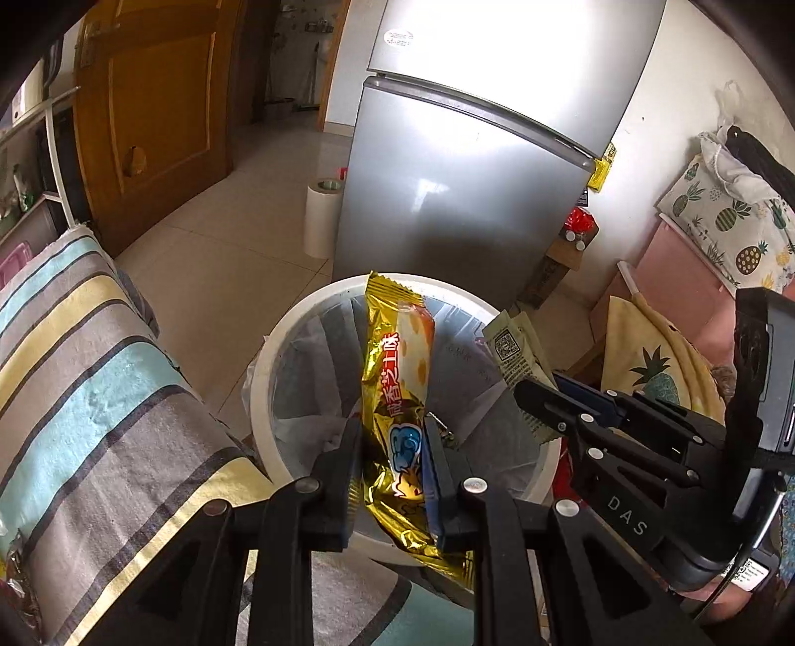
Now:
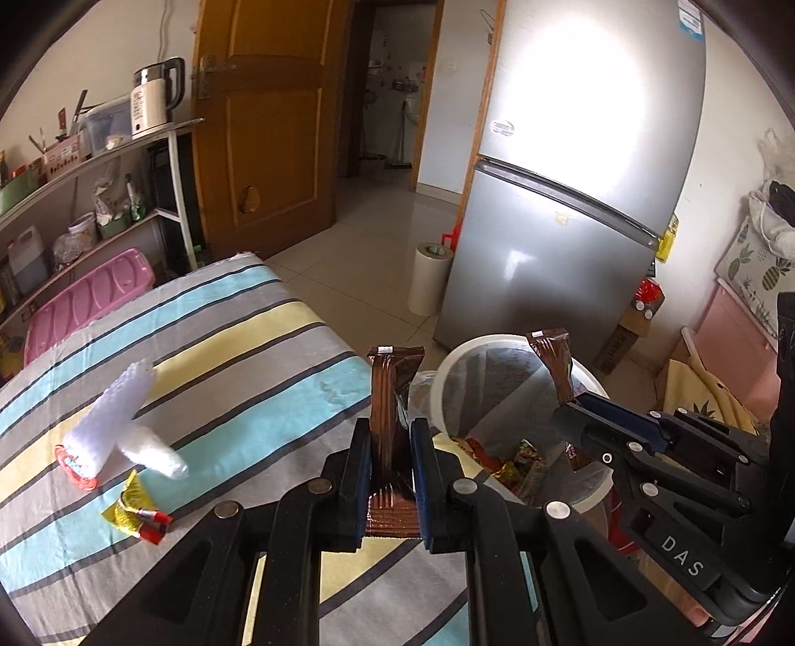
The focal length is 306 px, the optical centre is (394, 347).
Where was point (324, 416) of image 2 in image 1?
[90, 444]
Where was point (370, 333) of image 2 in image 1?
[258, 287]
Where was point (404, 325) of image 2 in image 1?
[300, 271]
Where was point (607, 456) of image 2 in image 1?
on the gripper
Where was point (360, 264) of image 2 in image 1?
[256, 212]
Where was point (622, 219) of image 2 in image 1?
[549, 135]
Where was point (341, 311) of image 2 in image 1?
[232, 266]
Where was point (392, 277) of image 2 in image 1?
[290, 221]
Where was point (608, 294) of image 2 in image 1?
[533, 222]
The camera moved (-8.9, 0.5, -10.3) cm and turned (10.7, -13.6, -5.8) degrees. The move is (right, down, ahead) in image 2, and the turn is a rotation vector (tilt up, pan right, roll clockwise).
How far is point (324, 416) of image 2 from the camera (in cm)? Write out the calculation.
Same point in image 1: (90, 444)
Lens distortion: too large to triangulate
Estimated depth ≈ 22.2 cm
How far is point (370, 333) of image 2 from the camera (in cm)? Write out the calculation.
Same point in image 1: (258, 287)
Lens distortion: too large to triangulate
Estimated depth ≈ 104.6 cm
